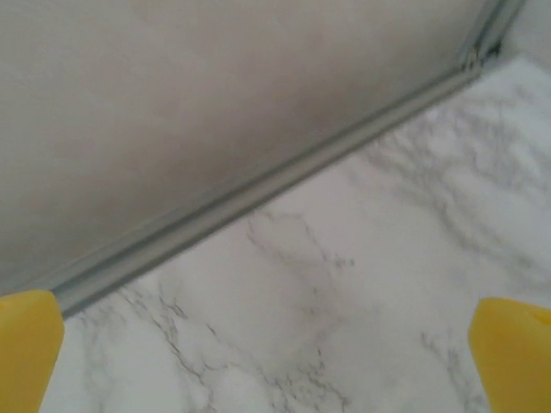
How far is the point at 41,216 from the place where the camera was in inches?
10.47

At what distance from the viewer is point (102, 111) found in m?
0.238

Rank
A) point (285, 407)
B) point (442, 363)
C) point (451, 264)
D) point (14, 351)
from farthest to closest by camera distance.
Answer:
point (451, 264), point (442, 363), point (285, 407), point (14, 351)

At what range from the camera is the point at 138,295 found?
0.901 feet

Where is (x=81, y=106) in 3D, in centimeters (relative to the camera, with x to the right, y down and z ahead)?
(-11.1, -5.7, 22.6)

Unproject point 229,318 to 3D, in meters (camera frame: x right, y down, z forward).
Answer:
(-0.031, 0.074, 0.272)

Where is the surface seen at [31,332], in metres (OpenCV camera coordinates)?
(-0.051, 0.026, 0.083)

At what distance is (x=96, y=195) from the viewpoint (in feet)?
0.935

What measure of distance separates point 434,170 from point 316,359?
19.3 cm

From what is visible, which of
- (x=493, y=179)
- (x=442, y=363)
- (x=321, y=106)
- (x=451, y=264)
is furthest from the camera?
(x=321, y=106)

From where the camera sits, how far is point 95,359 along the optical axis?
251 mm

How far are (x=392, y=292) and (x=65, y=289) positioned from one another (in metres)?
0.227

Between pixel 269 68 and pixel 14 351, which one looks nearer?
pixel 14 351

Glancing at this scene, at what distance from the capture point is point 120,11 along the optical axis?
20.0 cm

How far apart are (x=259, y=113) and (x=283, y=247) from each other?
114mm

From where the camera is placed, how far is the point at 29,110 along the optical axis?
0.682 ft

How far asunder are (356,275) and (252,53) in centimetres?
17.4

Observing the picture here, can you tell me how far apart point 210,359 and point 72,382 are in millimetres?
84

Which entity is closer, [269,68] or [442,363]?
[442,363]

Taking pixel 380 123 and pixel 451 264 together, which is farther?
pixel 380 123

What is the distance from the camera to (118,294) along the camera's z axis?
274mm

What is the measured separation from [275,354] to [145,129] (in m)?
0.171

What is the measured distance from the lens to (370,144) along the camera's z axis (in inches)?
14.51
